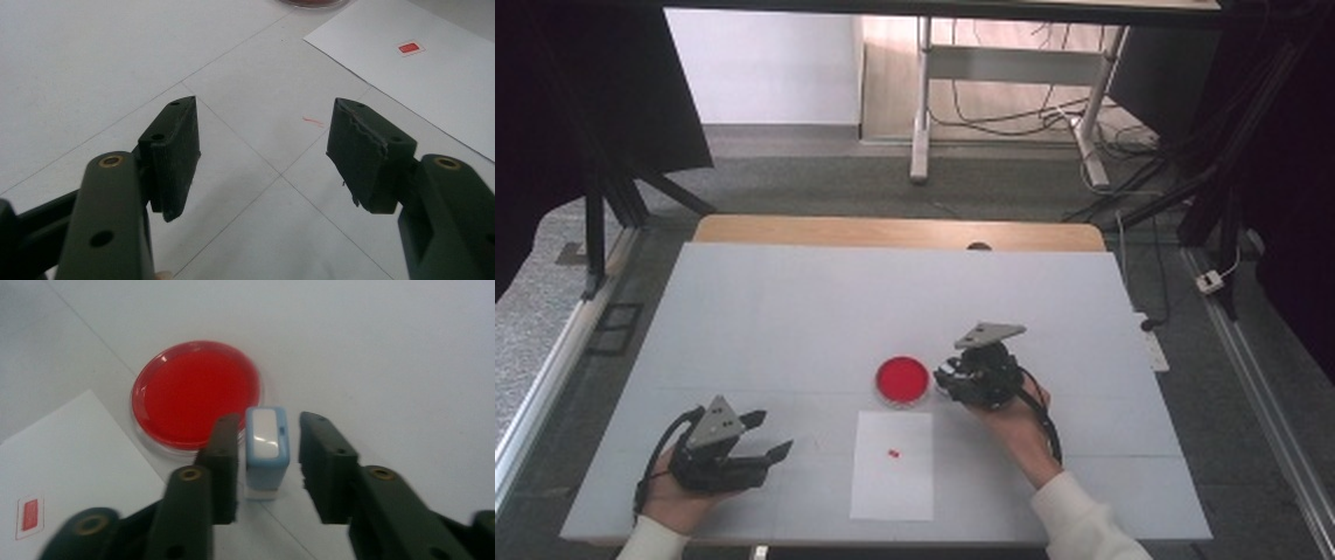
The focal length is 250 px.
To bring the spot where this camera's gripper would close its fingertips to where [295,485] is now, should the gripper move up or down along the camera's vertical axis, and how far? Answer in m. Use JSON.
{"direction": "down", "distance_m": 0.029}

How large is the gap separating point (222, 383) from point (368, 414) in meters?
0.09

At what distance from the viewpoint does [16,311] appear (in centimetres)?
21.0

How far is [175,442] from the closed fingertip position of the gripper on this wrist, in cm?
5.3

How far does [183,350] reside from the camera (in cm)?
16.5

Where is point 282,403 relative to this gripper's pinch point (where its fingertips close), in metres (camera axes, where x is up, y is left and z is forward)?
(0.016, -0.013, 0.048)

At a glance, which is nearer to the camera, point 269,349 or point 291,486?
point 291,486

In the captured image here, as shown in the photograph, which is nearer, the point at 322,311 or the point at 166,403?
the point at 166,403

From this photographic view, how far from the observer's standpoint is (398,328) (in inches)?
7.37

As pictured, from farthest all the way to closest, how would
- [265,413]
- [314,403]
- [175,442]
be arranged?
[314,403], [175,442], [265,413]

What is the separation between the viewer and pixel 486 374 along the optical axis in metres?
0.17

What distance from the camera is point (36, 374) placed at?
17.8 cm

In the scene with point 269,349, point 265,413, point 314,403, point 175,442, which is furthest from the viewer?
point 269,349

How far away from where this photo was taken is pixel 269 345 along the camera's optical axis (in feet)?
0.60

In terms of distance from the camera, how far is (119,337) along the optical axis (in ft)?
0.63

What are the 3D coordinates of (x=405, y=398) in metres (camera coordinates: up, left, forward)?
(0.013, -0.100, 0.159)

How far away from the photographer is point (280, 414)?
8.4 centimetres

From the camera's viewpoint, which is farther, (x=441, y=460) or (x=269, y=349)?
(x=269, y=349)

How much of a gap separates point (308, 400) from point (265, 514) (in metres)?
0.07

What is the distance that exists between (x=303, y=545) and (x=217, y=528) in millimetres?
43

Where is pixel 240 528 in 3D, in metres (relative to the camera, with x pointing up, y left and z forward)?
(-0.055, 0.004, 0.128)

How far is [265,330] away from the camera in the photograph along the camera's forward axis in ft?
0.63

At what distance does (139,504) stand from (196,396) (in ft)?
0.22

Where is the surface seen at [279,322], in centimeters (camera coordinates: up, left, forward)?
(7.4, -2.5, 19.4)

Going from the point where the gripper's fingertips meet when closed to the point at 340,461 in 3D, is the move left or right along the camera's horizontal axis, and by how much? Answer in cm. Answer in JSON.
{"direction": "right", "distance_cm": 1.7}

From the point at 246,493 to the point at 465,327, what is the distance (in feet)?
0.65

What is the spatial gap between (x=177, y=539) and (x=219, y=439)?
0.04m
